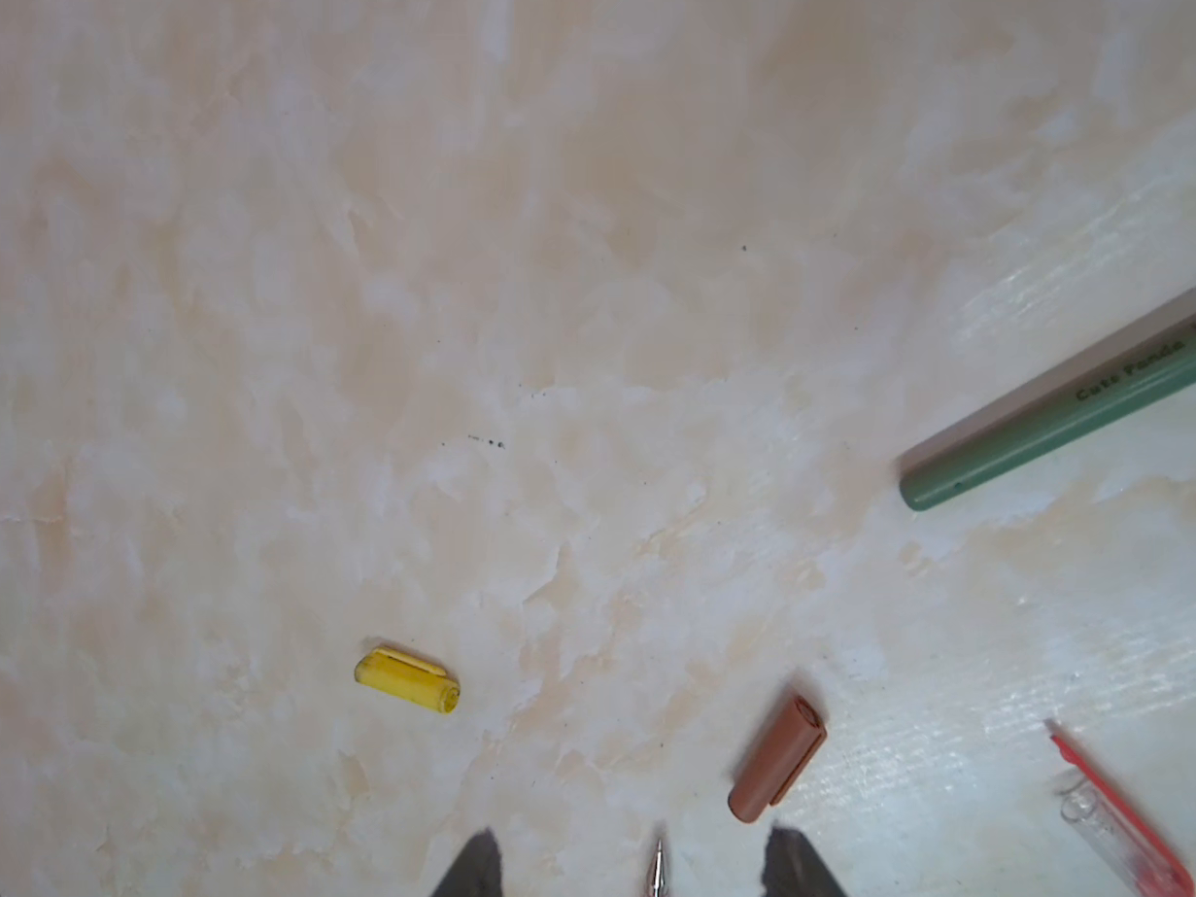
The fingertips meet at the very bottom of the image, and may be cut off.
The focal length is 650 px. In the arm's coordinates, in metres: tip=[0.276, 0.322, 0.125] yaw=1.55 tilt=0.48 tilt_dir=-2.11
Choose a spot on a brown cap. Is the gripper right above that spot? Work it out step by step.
Brown cap: at (779, 754)
Spot straight below the gripper: (779, 589)
Offset right in the image: about 0.004 m
Offset up in the image: about -0.046 m
Image right, in the arm's axes = (cos(yaw), sin(yaw)) = (cos(1.55), sin(1.55)) = (0.021, 1.000)
Image up, in the arm's axes = (-sin(yaw), cos(yaw)) = (-1.000, 0.021)
Move = offset right * image right + offset up * image up = 0.004 * (0.021, 1.000) + (-0.046) * (-1.000, 0.021) = (0.046, 0.003) m
Goal = tip + move = (0.276, 0.322) + (0.046, 0.003) = (0.322, 0.325) m
Distance to move = sqrt(0.046^2 + 0.003^2) = 0.046 m
Lined up (within 0.02 m)? 0.046 >= 0.02, so no
